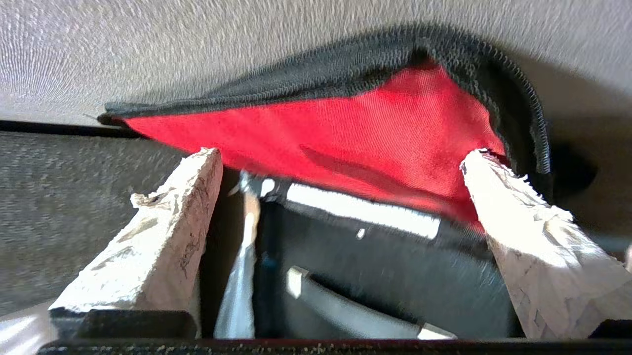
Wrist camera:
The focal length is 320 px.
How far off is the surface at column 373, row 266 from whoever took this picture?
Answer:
Around 11.6 in
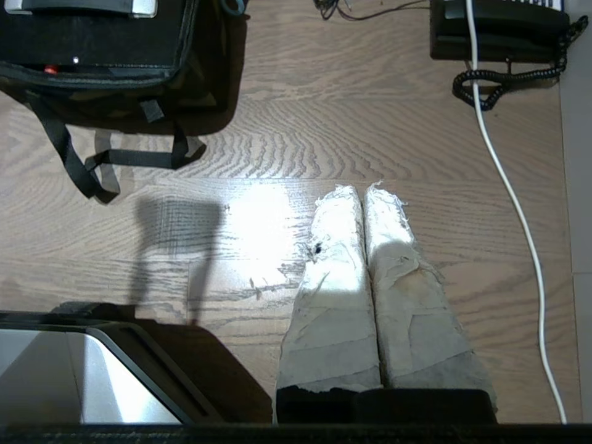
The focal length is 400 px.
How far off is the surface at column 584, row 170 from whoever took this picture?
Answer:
Around 22.5 in
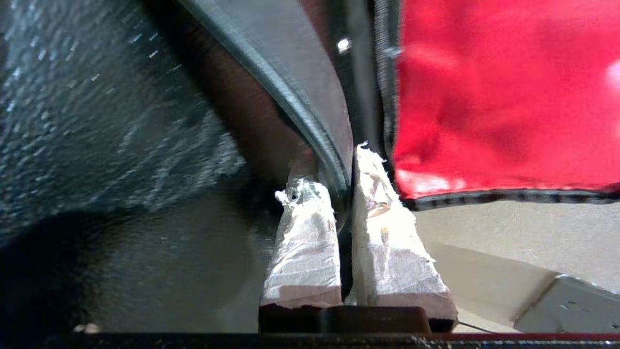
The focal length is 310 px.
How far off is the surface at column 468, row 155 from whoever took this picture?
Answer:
Around 8.8 in
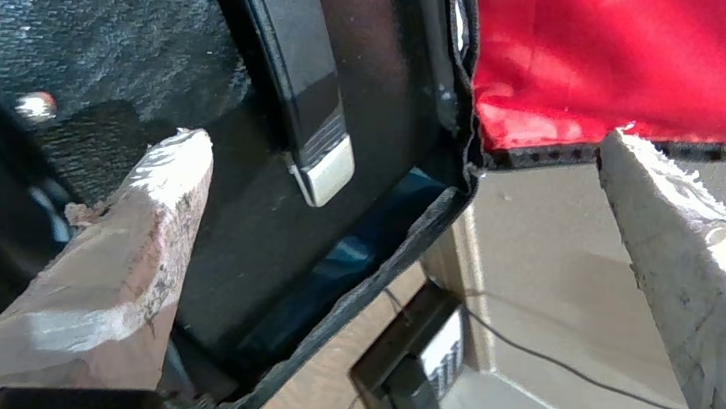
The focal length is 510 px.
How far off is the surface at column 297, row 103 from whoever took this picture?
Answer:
Around 7.7 in
